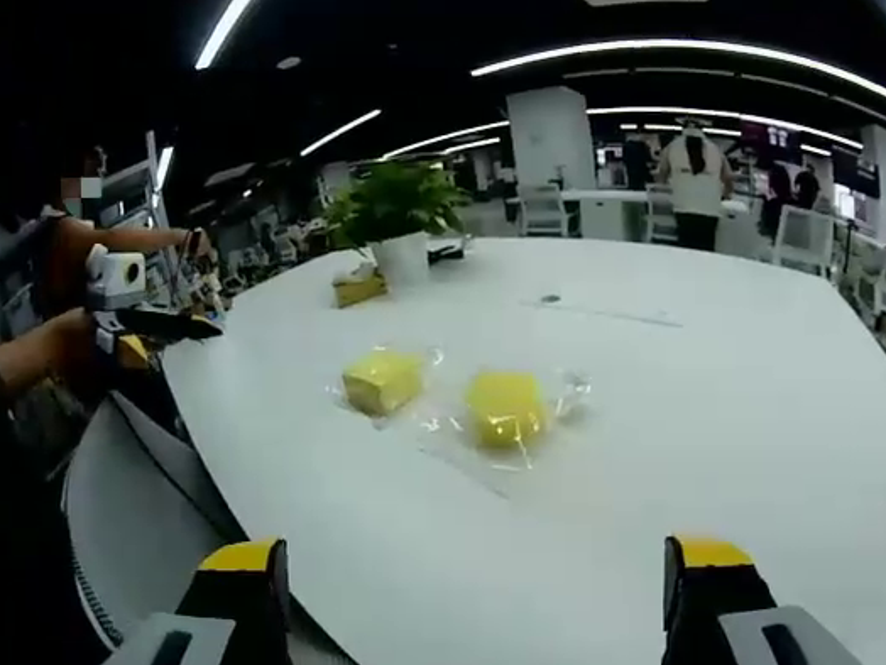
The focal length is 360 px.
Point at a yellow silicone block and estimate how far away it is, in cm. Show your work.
Location: (503, 401)
Edge pixels: (470, 417), (540, 397)
Apparent span = √((540 - 470)² + (417 - 397)²) = 73 px
Physical span ≈ 6.7 cm
Distance = focal length · physical span / apparent span = 360 · 6.7 / 73 = 33.0 cm
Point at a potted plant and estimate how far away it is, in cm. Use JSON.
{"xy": [401, 205], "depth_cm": 76.8}
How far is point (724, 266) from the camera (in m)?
0.714
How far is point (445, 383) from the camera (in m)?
0.448
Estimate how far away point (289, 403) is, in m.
0.471
